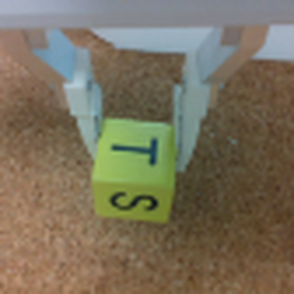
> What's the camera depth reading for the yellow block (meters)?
0.168
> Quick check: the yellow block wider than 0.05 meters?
No.
